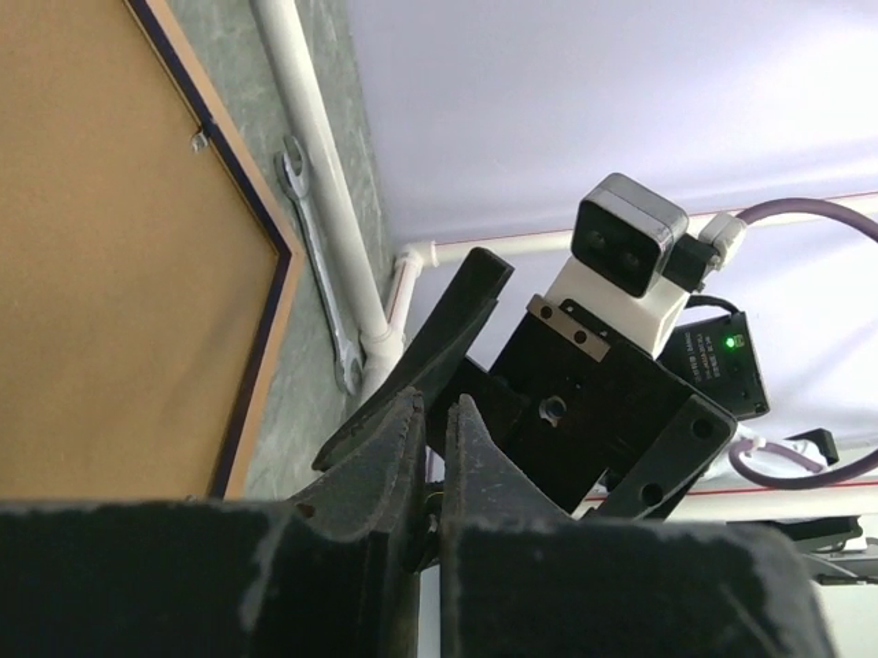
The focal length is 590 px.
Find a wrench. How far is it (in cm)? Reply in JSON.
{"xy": [291, 158], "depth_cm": 45.3}
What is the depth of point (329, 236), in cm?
51.3
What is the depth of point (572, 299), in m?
0.276
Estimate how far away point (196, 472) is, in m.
0.300
